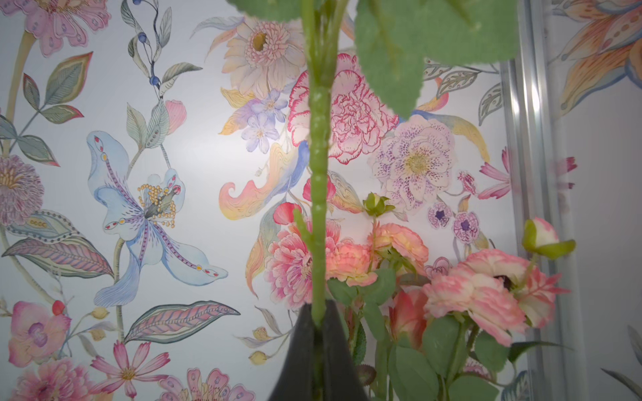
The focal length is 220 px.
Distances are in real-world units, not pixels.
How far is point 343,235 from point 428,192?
137 millimetres

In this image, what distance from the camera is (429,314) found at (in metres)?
0.219

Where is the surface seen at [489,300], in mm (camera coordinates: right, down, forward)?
(139, 80, 177)

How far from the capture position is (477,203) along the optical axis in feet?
1.075

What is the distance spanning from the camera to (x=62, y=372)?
317 millimetres

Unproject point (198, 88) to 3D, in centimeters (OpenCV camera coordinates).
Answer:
(-16.5, -14.0, 32.3)

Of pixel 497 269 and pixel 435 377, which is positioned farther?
pixel 497 269

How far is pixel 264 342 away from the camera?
1.051ft

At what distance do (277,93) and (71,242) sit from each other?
355 millimetres

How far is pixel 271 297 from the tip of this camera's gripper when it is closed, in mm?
251

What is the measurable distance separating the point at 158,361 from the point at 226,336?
101 mm

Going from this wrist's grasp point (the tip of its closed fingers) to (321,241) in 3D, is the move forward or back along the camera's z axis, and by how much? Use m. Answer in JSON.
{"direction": "back", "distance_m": 0.020}

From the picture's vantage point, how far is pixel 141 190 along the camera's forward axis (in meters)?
0.321

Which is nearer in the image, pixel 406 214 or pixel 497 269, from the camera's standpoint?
pixel 497 269

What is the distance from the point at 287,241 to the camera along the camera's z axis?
1.058 feet

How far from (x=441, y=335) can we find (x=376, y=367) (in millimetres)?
87

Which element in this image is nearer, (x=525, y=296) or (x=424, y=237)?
(x=525, y=296)

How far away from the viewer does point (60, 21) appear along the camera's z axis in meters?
0.321

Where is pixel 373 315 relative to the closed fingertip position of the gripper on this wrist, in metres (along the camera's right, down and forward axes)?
(0.063, 0.071, 0.143)

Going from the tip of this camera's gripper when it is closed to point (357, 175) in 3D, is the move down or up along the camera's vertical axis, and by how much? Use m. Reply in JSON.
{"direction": "up", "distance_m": 0.073}

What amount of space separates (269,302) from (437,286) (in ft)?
0.728

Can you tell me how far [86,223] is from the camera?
0.319 m

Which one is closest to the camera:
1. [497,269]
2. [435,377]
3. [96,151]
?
[435,377]

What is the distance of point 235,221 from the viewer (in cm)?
32.2

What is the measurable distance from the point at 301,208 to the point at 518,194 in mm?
313

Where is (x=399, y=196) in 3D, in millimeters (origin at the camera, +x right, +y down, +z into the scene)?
(125, 6, 326)

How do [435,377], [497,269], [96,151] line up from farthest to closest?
[96,151] → [497,269] → [435,377]
